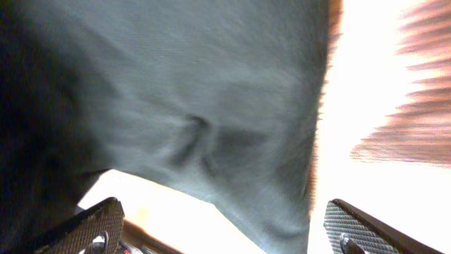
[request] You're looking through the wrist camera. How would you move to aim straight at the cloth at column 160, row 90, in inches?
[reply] The lateral and vertical move bringing the gripper in line with the cloth is 1.5 inches to the left and 1.3 inches up.
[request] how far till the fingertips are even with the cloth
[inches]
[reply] The approach depth from the fingertips to the cloth is about 2.5 inches.
